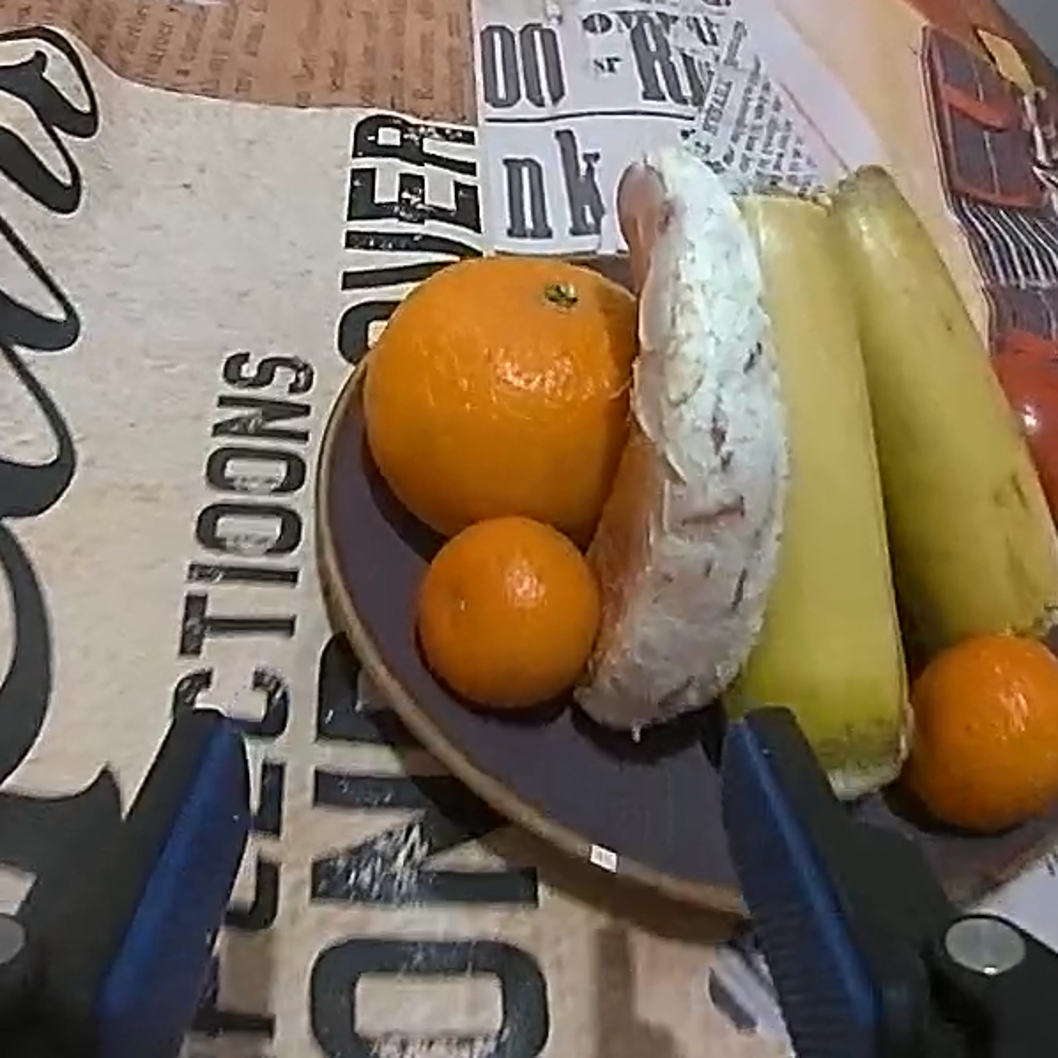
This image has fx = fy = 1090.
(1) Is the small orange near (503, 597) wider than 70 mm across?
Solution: No
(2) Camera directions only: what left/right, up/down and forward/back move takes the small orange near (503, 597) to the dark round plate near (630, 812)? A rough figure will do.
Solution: 23 mm right; 39 mm down; 2 mm back
